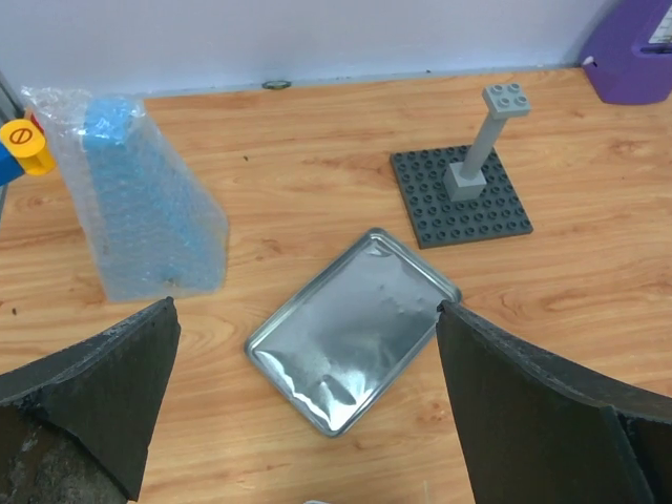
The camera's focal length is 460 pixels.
Would the tin tray go between two walls 9 cm apart? no
